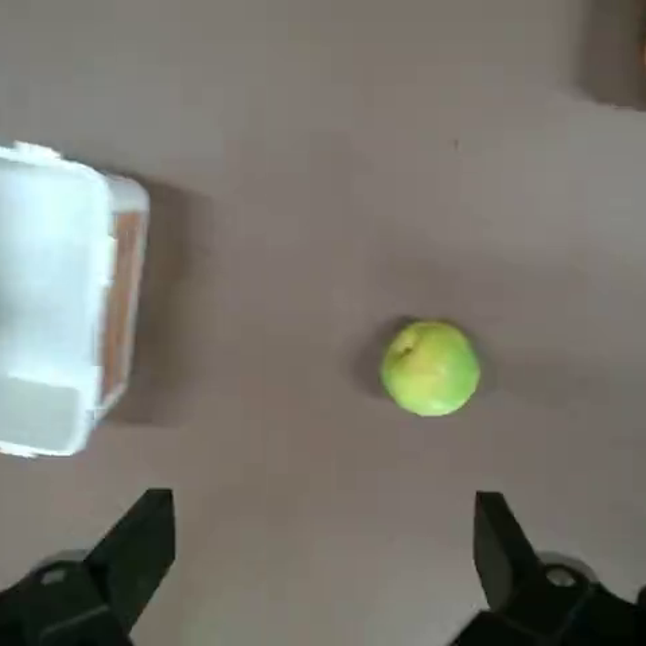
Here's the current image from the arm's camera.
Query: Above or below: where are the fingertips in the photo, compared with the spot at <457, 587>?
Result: In the photo, the fingertips are above the spot at <457, 587>.
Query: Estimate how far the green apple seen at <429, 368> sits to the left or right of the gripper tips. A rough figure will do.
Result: That's 7 centimetres to the right.
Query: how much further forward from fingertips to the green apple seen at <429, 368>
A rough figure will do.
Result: Estimated 27 centimetres.
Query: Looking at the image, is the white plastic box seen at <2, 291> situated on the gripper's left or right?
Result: Confirmed: left.
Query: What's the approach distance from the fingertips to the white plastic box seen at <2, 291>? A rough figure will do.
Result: 30 centimetres forward.
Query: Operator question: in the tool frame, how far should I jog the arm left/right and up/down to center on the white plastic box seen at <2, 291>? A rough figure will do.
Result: Shift 31 centimetres to the left and 5 centimetres up.
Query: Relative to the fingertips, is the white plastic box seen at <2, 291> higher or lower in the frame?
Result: In the frame, the white plastic box seen at <2, 291> appears higher than the fingertips.
